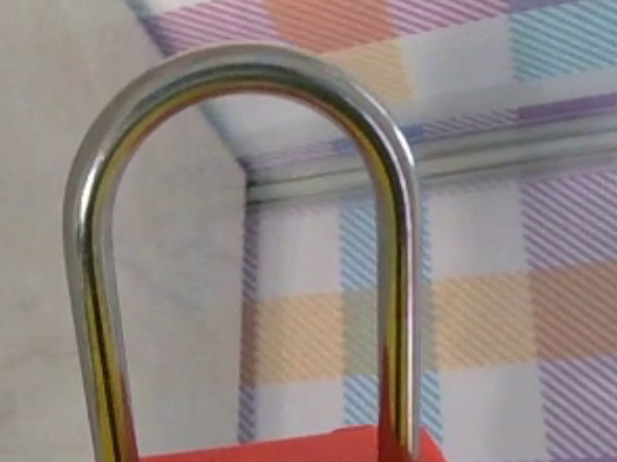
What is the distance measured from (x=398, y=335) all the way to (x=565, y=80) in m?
0.71

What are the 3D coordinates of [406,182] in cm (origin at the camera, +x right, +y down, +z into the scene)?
(0.9, -0.4, 8.0)

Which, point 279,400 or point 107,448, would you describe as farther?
point 279,400

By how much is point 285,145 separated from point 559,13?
278mm

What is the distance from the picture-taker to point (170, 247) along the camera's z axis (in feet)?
1.97

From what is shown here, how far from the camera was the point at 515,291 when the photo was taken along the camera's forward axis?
2.496ft

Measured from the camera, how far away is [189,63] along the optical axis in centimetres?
7.5

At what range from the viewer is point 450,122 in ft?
2.60

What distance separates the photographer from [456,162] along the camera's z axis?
80.4 centimetres

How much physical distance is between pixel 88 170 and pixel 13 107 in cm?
38.5

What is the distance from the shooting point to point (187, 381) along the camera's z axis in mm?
594

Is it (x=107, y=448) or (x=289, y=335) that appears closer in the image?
(x=107, y=448)

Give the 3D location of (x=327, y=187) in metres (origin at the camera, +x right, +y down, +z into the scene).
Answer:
(0.018, -0.042, 0.835)

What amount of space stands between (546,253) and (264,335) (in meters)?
0.28

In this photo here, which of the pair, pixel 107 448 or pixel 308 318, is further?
pixel 308 318

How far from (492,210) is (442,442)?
23.0cm

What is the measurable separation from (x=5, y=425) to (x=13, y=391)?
0.69 inches

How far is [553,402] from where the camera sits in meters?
0.71

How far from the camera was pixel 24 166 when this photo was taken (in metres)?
0.43

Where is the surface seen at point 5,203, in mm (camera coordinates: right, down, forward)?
(-152, -13, 411)

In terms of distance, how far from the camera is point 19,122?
436 mm
